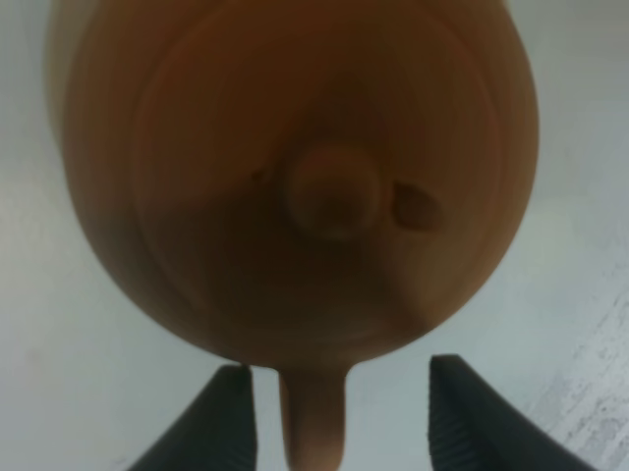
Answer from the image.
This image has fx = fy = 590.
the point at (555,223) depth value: 17.4 centimetres
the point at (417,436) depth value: 19.6 centimetres
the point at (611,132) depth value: 16.6 centimetres
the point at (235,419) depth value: 9.8 centimetres
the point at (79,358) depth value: 17.1 centimetres
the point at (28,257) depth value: 15.8 centimetres
